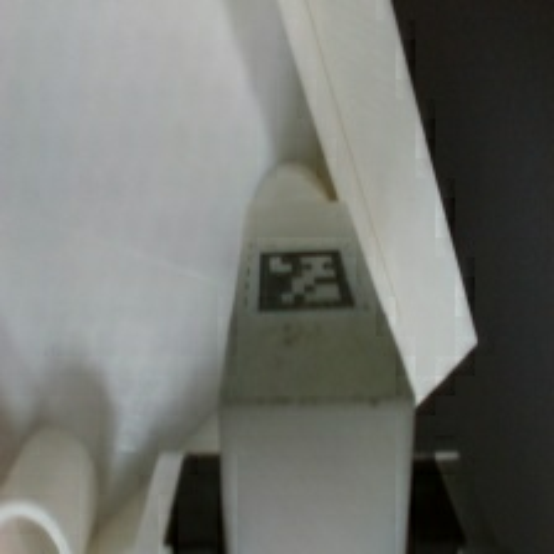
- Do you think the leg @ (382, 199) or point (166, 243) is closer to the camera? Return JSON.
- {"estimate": "leg @ (382, 199)"}
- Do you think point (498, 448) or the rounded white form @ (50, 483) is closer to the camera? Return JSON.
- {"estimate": "rounded white form @ (50, 483)"}
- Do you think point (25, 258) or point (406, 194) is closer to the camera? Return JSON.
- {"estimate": "point (406, 194)"}
